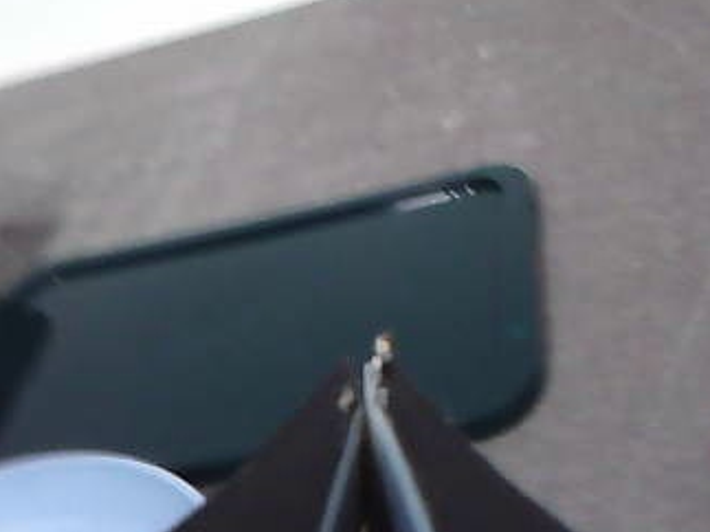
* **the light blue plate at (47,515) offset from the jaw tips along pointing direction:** 161 mm.
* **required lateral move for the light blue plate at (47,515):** Left.
